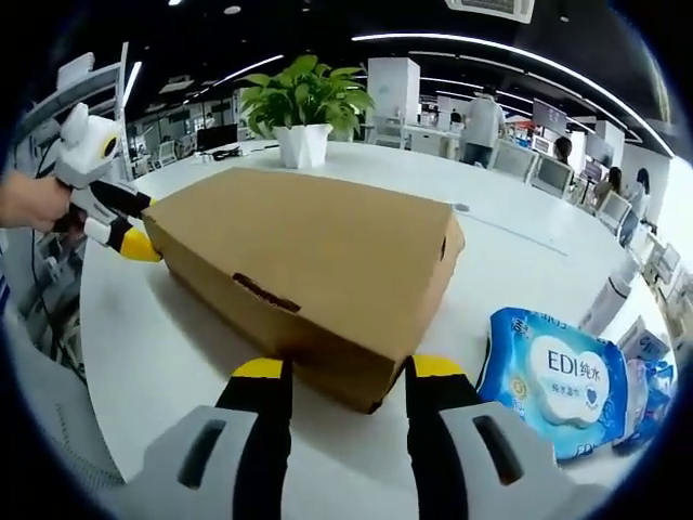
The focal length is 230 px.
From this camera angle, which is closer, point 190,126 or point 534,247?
point 534,247

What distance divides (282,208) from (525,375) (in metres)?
0.205

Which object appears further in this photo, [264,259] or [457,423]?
[264,259]

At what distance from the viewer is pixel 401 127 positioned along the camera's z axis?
272.6 cm

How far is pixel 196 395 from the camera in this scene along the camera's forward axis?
0.121 meters

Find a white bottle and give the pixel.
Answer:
(603, 303)

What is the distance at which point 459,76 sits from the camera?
3.967 meters

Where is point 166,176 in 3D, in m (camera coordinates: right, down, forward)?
(-0.856, -0.379, 0.772)

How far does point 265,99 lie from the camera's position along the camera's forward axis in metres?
0.479

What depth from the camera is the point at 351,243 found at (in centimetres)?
11.7

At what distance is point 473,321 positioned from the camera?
0.621 feet

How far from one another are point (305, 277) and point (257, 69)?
689.7 cm

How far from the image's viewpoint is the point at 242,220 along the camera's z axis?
0.456 ft

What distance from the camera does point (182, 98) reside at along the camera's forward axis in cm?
398.4

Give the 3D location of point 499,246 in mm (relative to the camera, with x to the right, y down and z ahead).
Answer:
(235, -16, 299)

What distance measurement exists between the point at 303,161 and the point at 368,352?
0.632 m

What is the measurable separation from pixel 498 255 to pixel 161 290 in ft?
1.483

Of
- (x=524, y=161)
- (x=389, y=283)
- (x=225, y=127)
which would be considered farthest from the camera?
(x=225, y=127)
